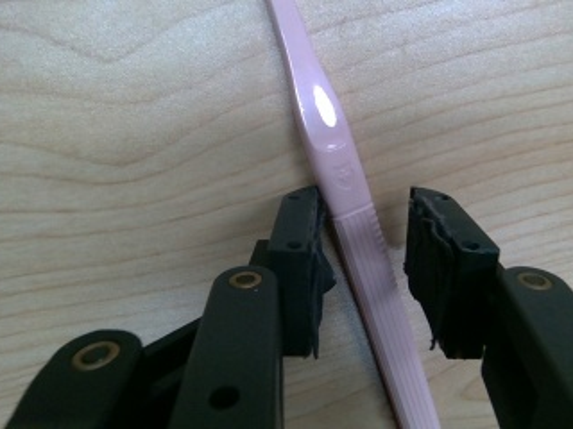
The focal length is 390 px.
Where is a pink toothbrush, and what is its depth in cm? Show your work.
Location: (353, 222)
Edge pixels: (332, 221), (374, 207)
Size in the image = √((374 - 332)² + (221 - 207)²) = 44 px
Physical size ≈ 1.0 cm
Depth = focal length × physical size / size in the image = 390 × 1.0 / 44 = 8.9 cm
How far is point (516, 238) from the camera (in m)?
0.117
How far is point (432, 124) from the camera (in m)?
0.106
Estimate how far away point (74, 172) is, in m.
0.096
